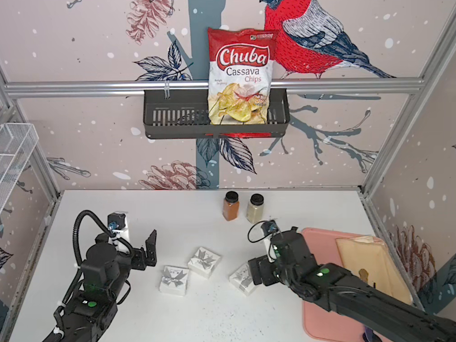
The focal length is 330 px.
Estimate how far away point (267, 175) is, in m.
1.22
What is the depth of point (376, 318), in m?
0.52
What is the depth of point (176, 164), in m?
1.19
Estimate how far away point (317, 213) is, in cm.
115.9
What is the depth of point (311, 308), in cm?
91.8
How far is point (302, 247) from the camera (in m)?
0.66
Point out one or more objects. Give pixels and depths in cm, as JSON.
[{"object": "orange spice jar", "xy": [230, 204], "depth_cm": 107.8}]
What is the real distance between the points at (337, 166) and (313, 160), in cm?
9.8
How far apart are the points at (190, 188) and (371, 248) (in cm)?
65.5
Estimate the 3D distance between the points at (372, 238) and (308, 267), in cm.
54.1
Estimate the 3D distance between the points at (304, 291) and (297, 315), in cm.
33.4
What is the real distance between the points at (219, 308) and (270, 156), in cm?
56.7
